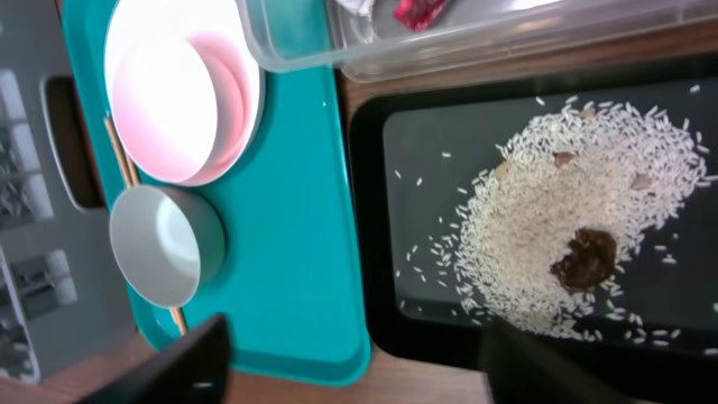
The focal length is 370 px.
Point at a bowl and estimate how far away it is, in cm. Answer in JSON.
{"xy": [168, 241], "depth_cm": 38.7}
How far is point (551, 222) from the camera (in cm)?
23.9
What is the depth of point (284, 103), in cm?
31.0
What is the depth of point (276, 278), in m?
0.35
